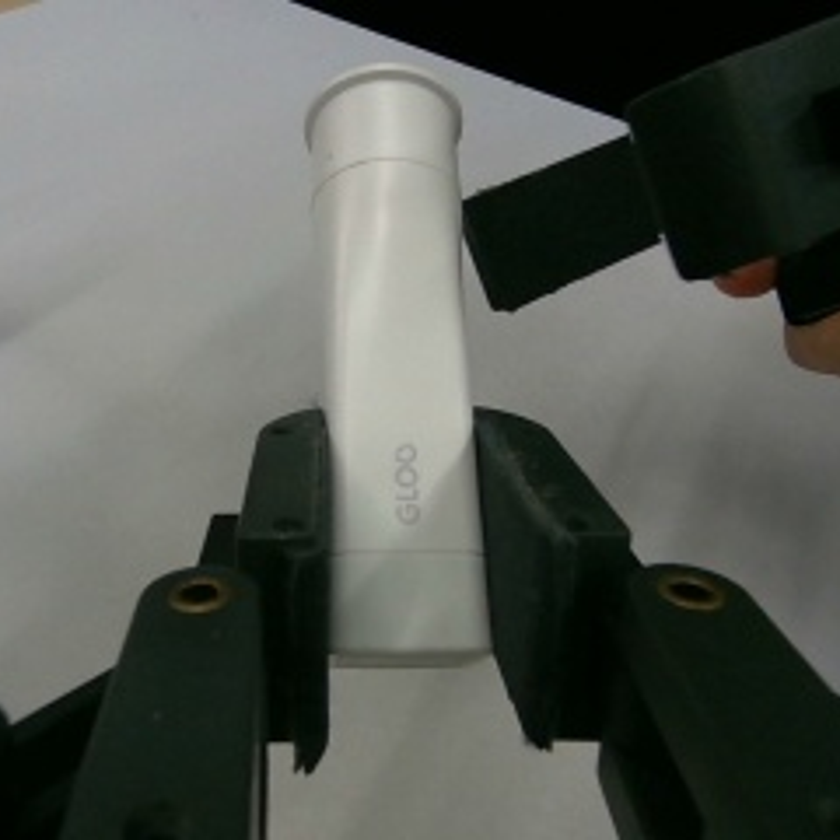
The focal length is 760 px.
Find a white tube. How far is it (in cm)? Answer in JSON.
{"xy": [383, 113], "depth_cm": 9.9}
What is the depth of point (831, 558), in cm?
21.6
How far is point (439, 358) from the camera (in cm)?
8.8
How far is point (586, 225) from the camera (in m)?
0.155
